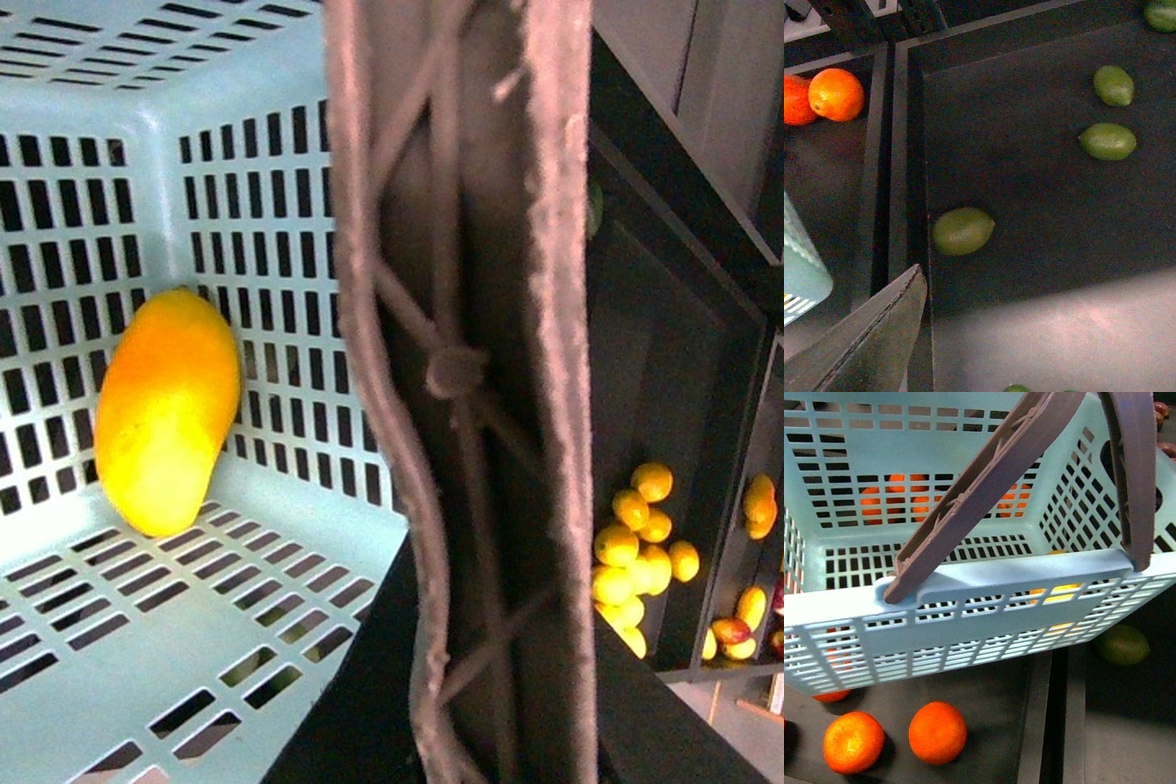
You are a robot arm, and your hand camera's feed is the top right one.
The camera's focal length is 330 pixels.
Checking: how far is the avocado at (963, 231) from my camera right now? It's about 43 centimetres away.
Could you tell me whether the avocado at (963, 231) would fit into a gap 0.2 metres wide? Yes
